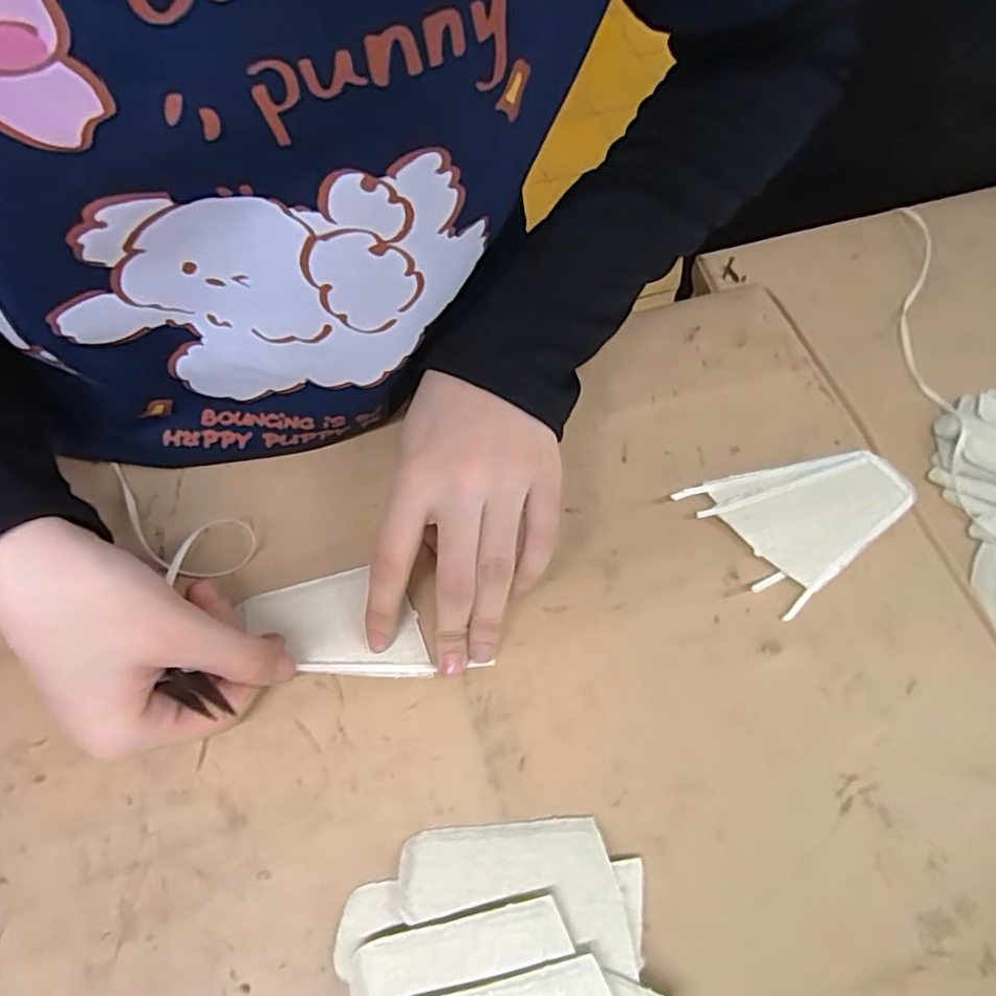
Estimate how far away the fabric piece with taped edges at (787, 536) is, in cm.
32.2
